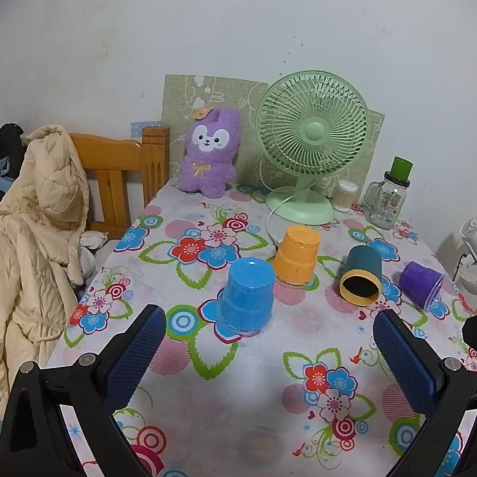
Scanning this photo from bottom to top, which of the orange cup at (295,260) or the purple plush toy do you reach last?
The purple plush toy

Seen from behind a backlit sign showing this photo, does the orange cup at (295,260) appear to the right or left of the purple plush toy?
Left

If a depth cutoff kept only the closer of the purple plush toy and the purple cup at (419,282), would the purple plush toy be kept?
No

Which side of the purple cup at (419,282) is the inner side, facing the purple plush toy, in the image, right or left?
Left

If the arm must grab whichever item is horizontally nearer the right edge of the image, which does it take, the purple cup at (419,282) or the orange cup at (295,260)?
The purple cup

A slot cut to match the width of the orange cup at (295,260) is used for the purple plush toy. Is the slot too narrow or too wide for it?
Too narrow

